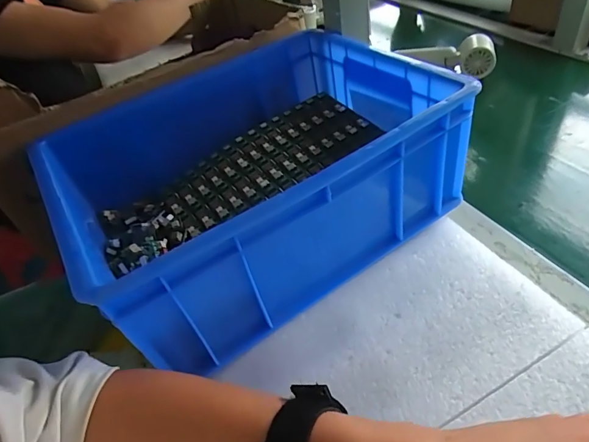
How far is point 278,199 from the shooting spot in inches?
10.73

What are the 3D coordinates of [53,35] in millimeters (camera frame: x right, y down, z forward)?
(-443, -341, 801)

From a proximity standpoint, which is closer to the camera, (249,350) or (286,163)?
(249,350)

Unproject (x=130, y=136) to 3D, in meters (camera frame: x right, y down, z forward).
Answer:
(-0.170, -0.087, 0.444)

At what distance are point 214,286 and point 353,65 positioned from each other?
0.987 ft

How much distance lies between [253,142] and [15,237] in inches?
38.69

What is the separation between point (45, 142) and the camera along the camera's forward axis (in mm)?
410

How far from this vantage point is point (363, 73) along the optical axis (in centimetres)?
45.0

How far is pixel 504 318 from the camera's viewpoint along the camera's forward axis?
1.010ft

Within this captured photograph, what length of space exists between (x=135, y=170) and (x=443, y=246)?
33.0cm

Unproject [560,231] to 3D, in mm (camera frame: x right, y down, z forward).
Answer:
(277, 11, 413)

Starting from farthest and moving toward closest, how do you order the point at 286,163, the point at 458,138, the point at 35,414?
the point at 286,163 → the point at 458,138 → the point at 35,414

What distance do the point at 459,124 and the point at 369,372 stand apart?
0.216m

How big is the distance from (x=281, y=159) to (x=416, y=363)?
23.3cm

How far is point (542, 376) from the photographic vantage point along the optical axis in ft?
0.886

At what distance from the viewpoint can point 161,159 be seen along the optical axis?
0.460 m

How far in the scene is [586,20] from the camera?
25.90 inches

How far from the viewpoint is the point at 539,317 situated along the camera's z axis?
11.90 inches

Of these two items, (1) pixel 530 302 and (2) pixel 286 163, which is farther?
(2) pixel 286 163

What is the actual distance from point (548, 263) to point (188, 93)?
1.325 feet

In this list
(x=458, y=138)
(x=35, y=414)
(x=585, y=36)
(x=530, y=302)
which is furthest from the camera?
(x=585, y=36)

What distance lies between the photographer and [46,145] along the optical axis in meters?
0.413

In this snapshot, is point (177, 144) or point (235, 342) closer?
point (235, 342)
